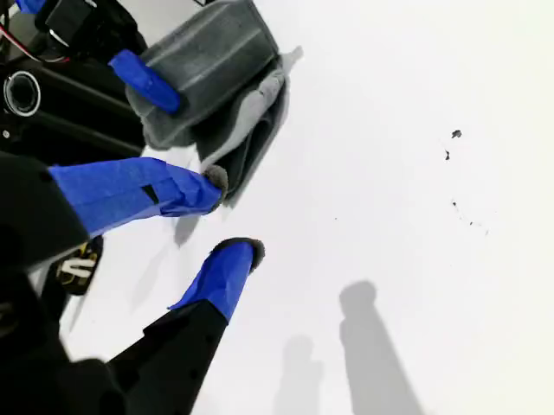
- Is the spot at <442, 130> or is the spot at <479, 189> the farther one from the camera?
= spot at <442, 130>
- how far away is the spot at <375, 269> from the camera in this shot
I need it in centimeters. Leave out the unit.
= 16.6
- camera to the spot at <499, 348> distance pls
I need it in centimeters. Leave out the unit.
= 11.7
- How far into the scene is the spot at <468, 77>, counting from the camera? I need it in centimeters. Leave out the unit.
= 16.1
